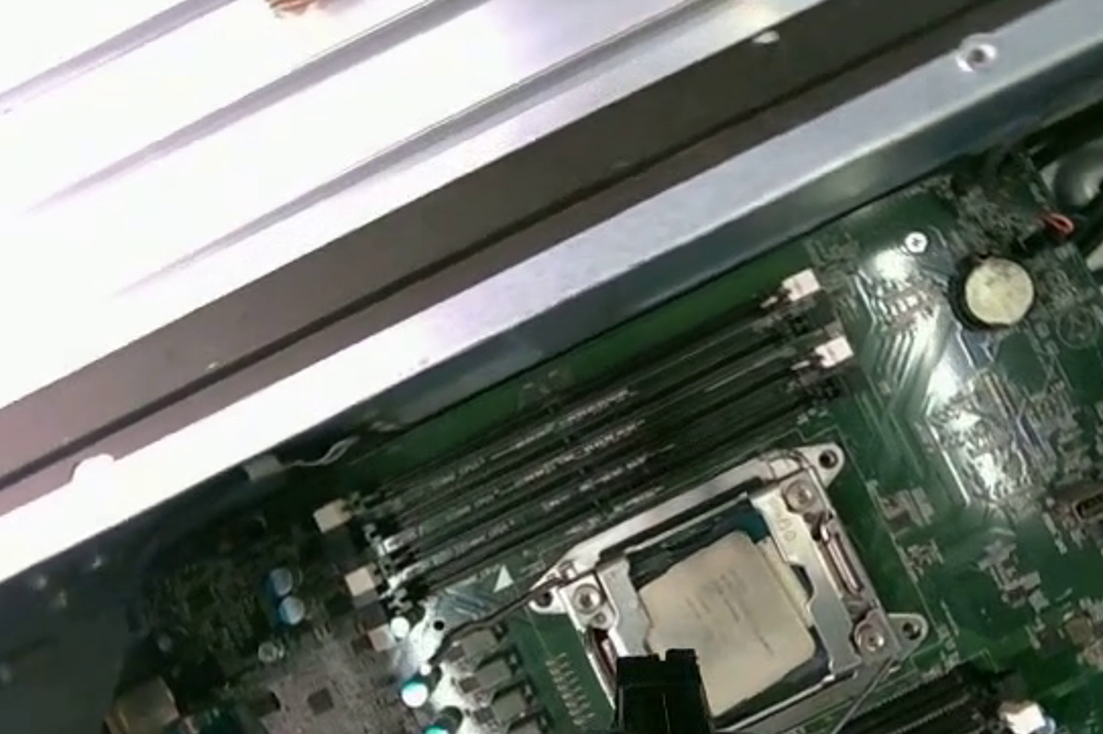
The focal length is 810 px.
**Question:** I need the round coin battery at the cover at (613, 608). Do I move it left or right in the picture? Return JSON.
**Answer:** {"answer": "left"}

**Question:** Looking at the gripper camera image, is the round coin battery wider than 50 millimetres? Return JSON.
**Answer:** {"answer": false}

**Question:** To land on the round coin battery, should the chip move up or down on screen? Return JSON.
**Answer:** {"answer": "up"}

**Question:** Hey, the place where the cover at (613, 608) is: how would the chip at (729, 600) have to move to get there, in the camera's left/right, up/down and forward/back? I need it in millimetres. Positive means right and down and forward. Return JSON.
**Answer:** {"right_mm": -33, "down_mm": 3, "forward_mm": 2}

